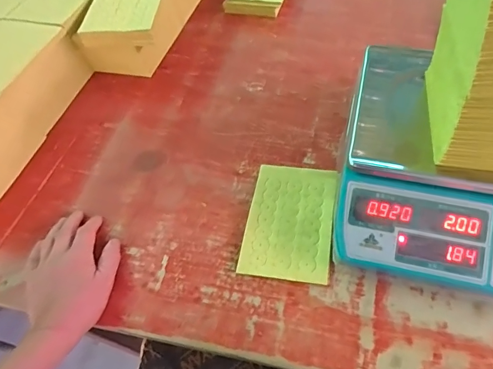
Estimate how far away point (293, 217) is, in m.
0.490
